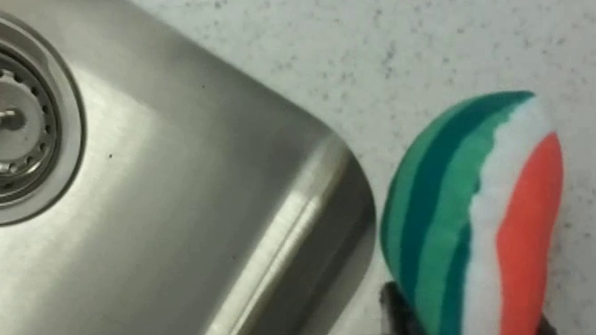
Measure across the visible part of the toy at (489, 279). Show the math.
Real size ≈ 3.5 cm
Edges: (389, 272), (545, 284)
Size in the image = √((545 − 389)² + (284 − 272)²) = 156 px
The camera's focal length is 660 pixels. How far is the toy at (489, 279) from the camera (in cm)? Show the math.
Distance = focal length × real size / size in the image = 660 × 3.5 / 156 = 14.8 cm
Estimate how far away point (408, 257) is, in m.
0.149
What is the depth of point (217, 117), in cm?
34.9
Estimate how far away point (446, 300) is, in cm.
13.9
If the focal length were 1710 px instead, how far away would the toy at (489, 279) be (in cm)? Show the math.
Distance = focal length × real size / size in the image = 1710 × 3.5 / 156 = 38.4 cm
